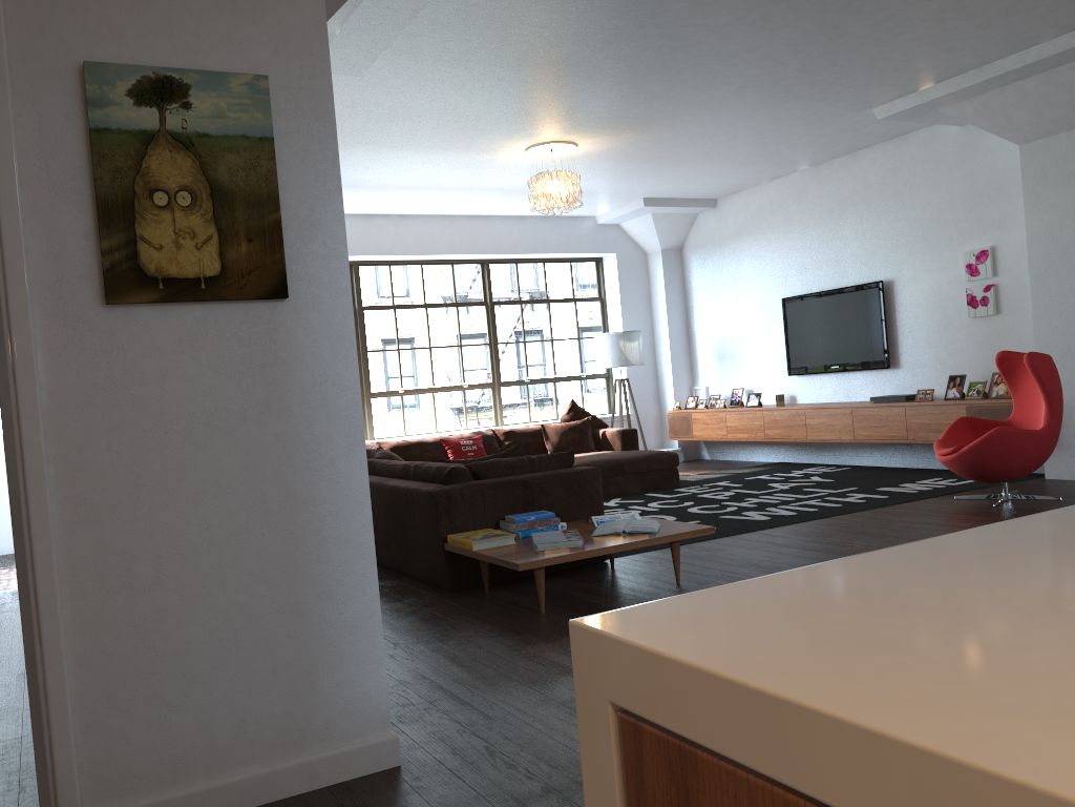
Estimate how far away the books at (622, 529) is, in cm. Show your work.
Endpoints: (595, 529), (661, 525)
Actual size ~ 33.6 cm
Apparent size = sqrt((661 - 595)**2 + (529 - 525)**2) = 66 px
Focal length ~ 930 px
Depth = focal length * actual size / apparent size = 930 * 33.6 / 66 = 473.5 cm
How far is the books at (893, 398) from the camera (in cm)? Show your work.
Endpoints: (869, 399), (916, 397)
Actual size ~ 42.2 cm
Apparent size = sqrt((916 - 869)**2 + (399 - 397)**2) = 47 px
Depth = focal length * actual size / apparent size = 930 * 42.2 / 47 = 835.0 cm
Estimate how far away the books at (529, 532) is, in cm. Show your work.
Endpoints: (500, 528), (566, 527)
Actual size ~ 34.9 cm
Apparent size = sqrt((566 - 500)**2 + (528 - 527)**2) = 66 px
Depth = focal length * actual size / apparent size = 930 * 34.9 / 66 = 491.8 cm
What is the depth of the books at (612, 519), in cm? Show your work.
Endpoints: (591, 522), (639, 513)
Actual size ~ 26.6 cm
Apparent size = sqrt((639 - 591)**2 + (522 - 513)**2) = 49 px
Depth = focal length * actual size / apparent size = 930 * 26.6 / 49 = 504.9 cm
